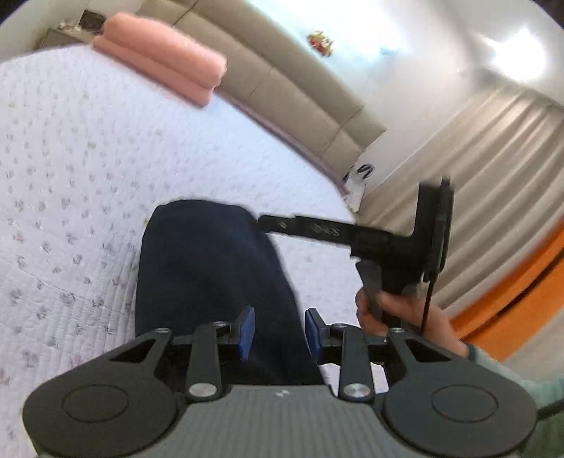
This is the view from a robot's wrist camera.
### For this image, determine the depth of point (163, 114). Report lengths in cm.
The depth is 60.0 cm.

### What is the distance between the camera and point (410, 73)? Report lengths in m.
It's roughly 1.553 m from the lens.

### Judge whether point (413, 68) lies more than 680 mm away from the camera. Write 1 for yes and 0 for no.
1

